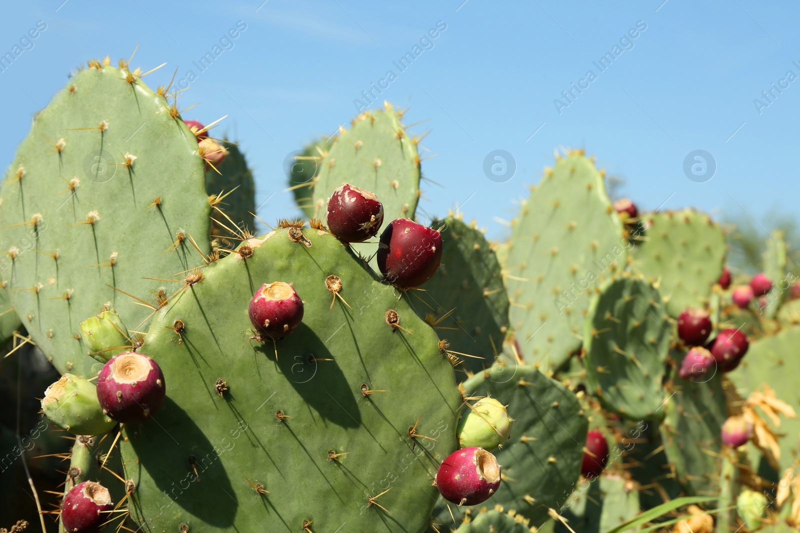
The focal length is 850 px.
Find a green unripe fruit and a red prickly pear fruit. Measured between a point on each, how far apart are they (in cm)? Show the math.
Green unripe fruit: pixel (75, 407), depth ≈ 54.6 cm
Red prickly pear fruit: pixel (130, 387), depth ≈ 48.9 cm
Difference in the image plane ≈ 5.7 cm
Depth difference = 54.6 - 48.9 = 5.7 cm
Total distance = √(difference in the image plane² + depth difference²) = √(5.7² + 5.7²) = 8.1 cm
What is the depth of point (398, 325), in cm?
56.6
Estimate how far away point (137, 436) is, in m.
0.519
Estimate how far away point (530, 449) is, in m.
0.796
